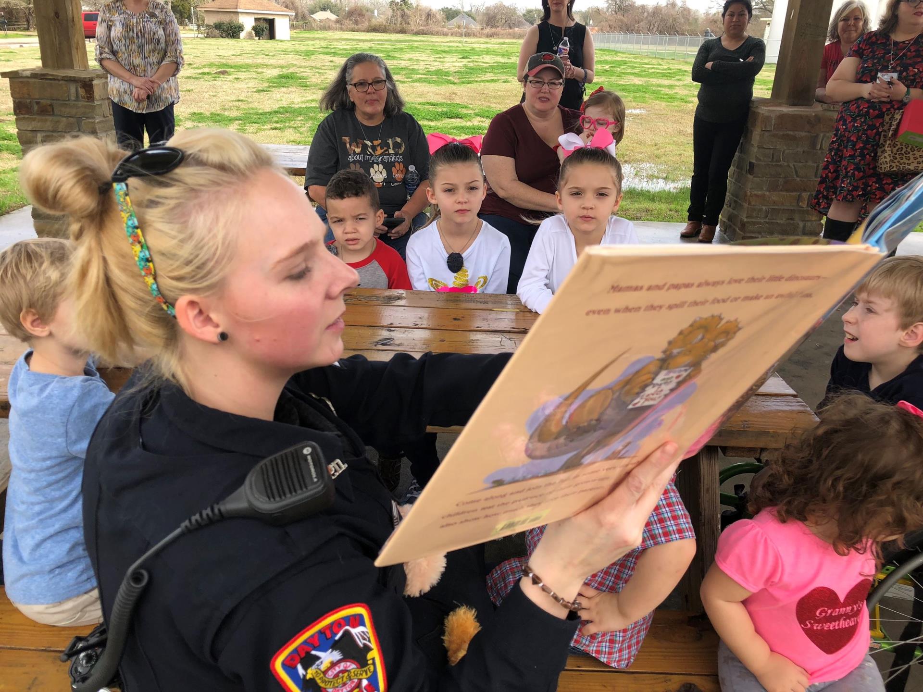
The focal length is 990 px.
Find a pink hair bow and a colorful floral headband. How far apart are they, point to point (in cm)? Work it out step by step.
Pink hair bow: at (447, 139), depth ≈ 231.0 cm
Colorful floral headband: at (127, 210), depth ≈ 72.2 cm
Difference in the image plane ≈ 43.8 cm
Depth difference = 231.0 - 72.2 = 158.8 cm
Total distance = √(difference in the image plane² + depth difference²) = √(43.8² + 158.8²) = 164.7 cm
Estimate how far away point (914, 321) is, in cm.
127.2
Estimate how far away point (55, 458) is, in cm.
98.4
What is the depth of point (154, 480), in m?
0.699
